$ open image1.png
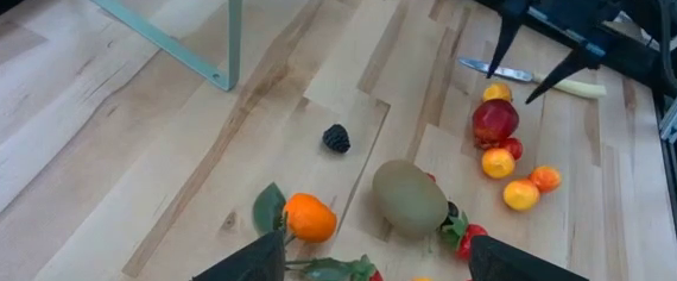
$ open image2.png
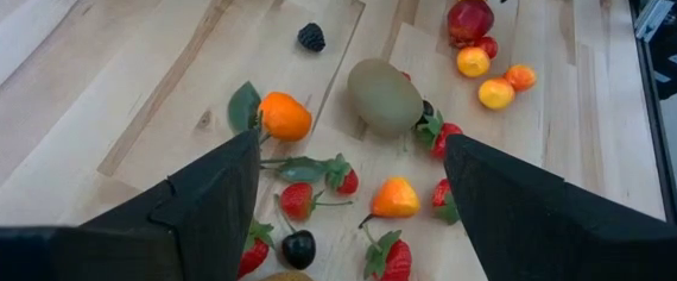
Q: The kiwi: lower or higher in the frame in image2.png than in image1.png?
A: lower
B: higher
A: B
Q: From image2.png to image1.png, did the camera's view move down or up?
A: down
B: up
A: B
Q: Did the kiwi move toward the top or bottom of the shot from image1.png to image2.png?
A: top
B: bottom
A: A
